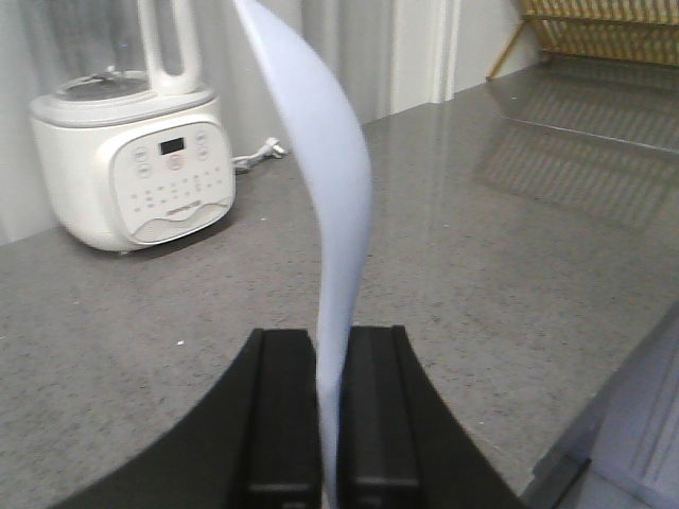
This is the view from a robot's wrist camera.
Looking through the camera, the point at column 213, row 93 is about 25.1 inches away.
Between the point at column 451, row 348 and the point at column 37, row 269, the distance is 18.9 inches.
When the point at column 208, row 111 and the point at column 667, row 31 are compared by distance to the camera, the closer is the point at column 208, row 111.
The distance from the point at column 667, row 31 to the point at column 208, row 111 is 40.5 inches.
The real-world distance between the point at column 406, row 112 and the point at column 213, row 93 is approximately 22.4 inches.
The image puts the point at column 440, row 429 at a depth of 3.3 inches.
Comparing the point at column 37, row 269 with the point at column 451, row 348, the object at greater depth is the point at column 37, row 269.
